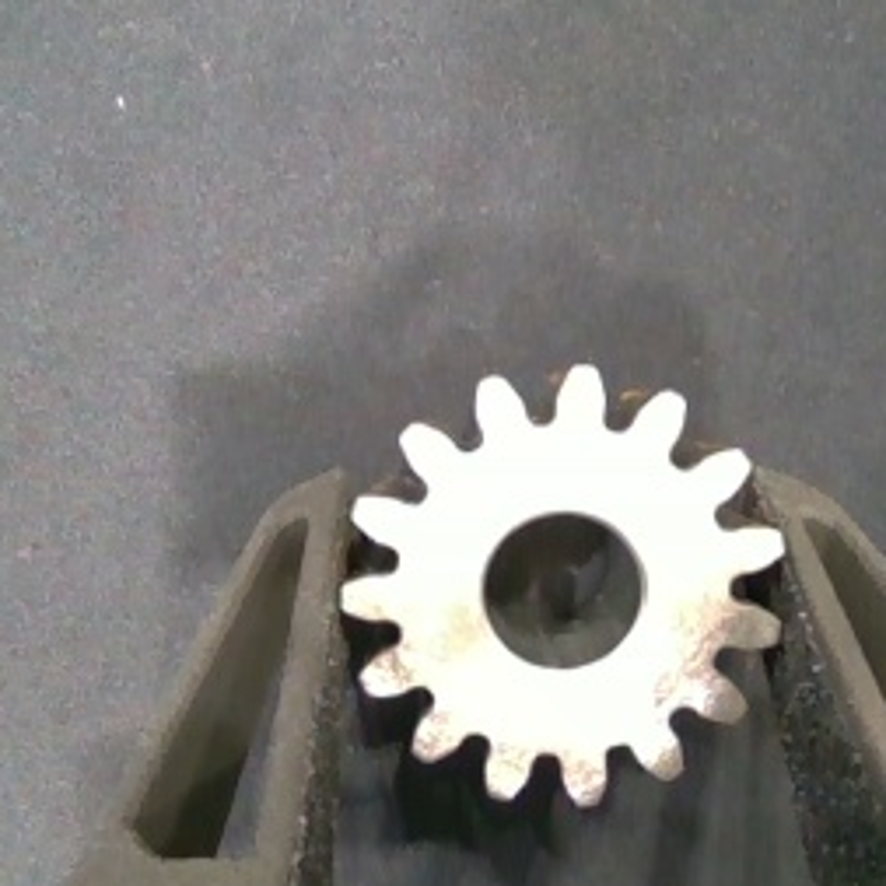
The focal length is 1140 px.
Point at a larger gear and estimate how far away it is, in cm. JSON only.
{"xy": [558, 471], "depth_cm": 10.9}
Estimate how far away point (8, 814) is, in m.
0.14
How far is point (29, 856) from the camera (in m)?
0.14
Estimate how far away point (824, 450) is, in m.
0.13
